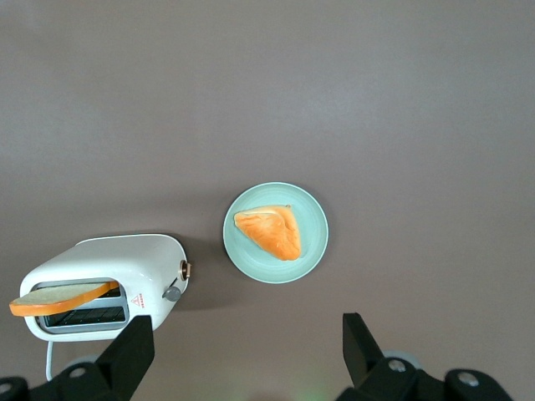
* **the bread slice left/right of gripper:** Left.
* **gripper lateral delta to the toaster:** Left 22.0 centimetres.
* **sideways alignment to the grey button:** Left 14.6 centimetres.
